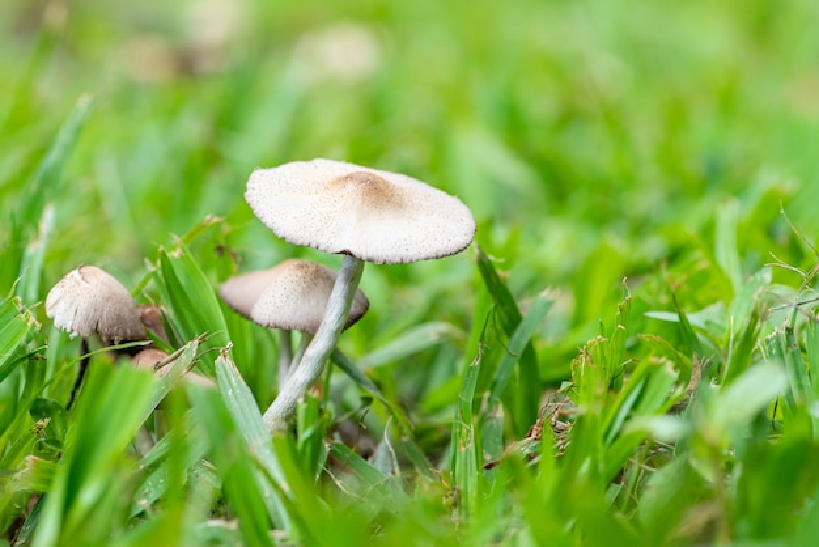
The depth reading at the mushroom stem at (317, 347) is 25.3 centimeters.
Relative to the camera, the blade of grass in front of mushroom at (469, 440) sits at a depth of 25.2 centimeters.
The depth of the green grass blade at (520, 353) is 28.2 centimeters.
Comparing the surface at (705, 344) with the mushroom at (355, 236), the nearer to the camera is the mushroom at (355, 236).
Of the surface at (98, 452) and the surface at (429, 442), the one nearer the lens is the surface at (98, 452).
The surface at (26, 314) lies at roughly 25.3 centimeters from the camera.
